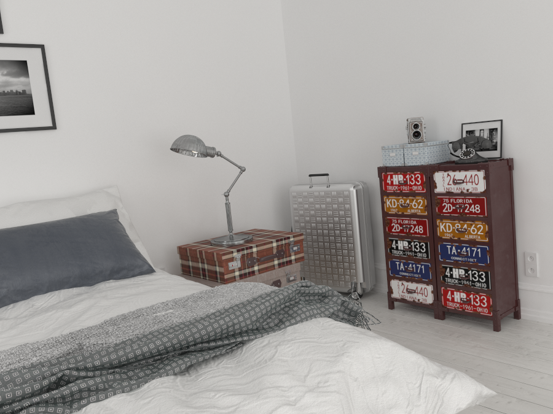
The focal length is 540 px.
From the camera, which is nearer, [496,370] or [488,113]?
[496,370]

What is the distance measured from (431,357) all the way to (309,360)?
4.57 feet

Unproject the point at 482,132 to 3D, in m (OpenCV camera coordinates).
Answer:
(1.20, -0.43, 3.17)

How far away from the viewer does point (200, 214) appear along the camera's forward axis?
387 cm

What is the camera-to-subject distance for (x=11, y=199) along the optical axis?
307cm

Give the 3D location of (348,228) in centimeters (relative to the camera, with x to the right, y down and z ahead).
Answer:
(50, 15, 377)

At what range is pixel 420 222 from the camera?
327 cm

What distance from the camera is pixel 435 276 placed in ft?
10.7

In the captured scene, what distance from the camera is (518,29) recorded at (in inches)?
116

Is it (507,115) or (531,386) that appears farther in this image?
(507,115)

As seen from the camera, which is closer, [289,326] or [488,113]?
[289,326]

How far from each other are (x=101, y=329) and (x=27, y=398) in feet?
1.53

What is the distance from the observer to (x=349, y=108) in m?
3.92

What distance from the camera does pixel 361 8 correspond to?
3708 millimetres

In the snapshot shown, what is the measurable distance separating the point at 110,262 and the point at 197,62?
172 cm

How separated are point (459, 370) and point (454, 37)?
191cm

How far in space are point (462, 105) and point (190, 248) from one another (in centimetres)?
187

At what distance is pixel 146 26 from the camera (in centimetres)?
357

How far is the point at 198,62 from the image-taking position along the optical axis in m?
3.83

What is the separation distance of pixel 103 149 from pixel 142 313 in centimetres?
165

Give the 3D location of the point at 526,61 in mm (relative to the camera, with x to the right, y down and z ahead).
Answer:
(1347, -787, 2926)

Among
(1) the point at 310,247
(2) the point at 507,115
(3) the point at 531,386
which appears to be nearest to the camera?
(3) the point at 531,386

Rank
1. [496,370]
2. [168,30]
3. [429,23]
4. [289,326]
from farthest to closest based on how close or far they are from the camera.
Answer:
[168,30]
[429,23]
[496,370]
[289,326]
